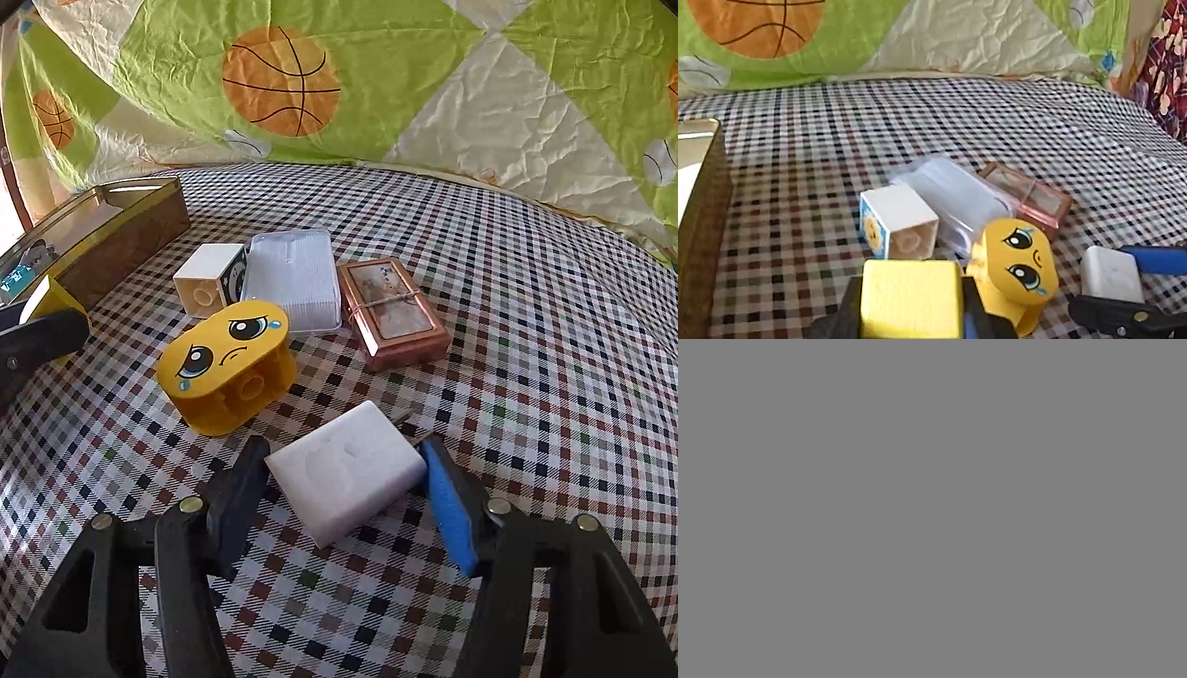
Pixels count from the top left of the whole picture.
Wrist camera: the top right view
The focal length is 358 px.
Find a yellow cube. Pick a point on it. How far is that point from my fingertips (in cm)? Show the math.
Where the fingertips would meet: at (910, 290), depth ~ 13.1 cm
Yellow cube: at (910, 306), depth ~ 10.0 cm
Forward = object depth - fingertip depth = 10.0 - 13.1 = -3.1 cm
Right of the fingertips ~ 0.0 cm
Down from the fingertips ~ -0.3 cm
Straight-line distance = sqrt(forward**2 + right**2 + down**2) = sqrt((-3.1)**2 + 0.0**2 + (-0.3)**2) = 3.1 cm
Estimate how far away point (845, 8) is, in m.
0.355
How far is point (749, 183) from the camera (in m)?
0.251
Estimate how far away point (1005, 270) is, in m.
0.167
